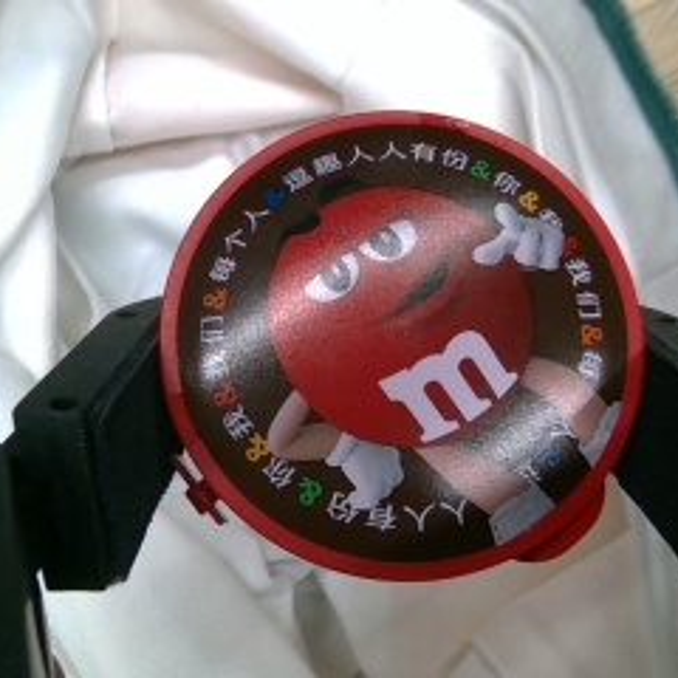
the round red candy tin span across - 68 mm
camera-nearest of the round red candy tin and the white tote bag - The round red candy tin
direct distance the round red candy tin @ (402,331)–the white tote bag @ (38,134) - 170 mm
